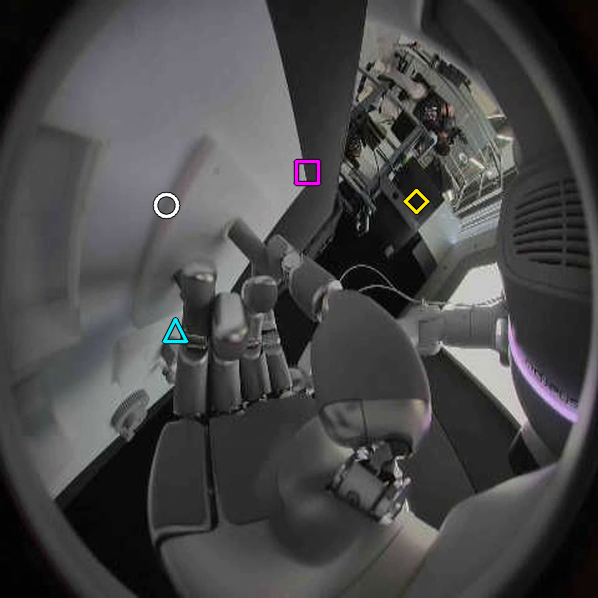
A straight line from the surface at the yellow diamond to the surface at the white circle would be 1.24 m long.
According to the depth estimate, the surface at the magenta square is 0.19 m from the camera.
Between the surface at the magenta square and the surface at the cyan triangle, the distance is 0.21 m.
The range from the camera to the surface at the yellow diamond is 0.84 m.
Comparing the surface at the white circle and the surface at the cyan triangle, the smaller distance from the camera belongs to the surface at the white circle.
